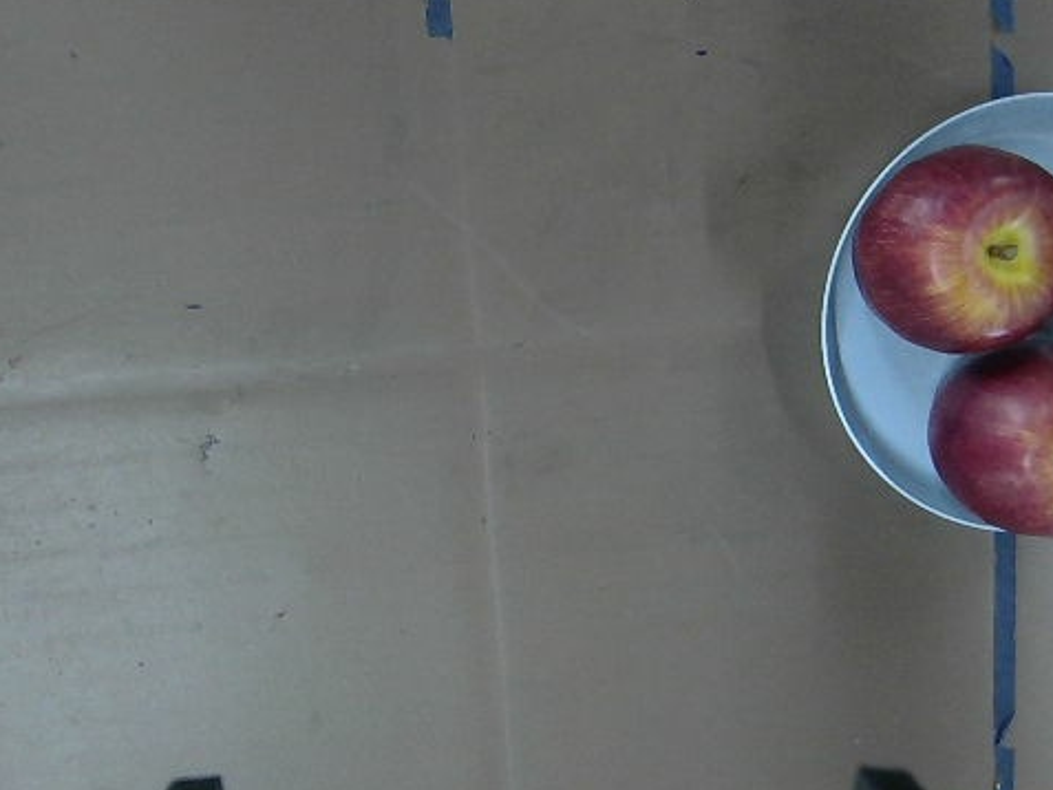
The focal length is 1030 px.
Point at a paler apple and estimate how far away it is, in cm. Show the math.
Position in the image: (970, 239)
Opposite edges: (933, 349), (1000, 150)
Size in the image = √((1000 − 933)² + (349 − 150)²) = 210 px
Real size ≈ 7.6 cm
Depth = focal length × real size ÷ size in the image = 1030 × 7.6 ÷ 210 = 37.3 cm
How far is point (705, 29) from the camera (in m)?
0.42
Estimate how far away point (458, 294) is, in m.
0.44
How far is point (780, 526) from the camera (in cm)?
45.6
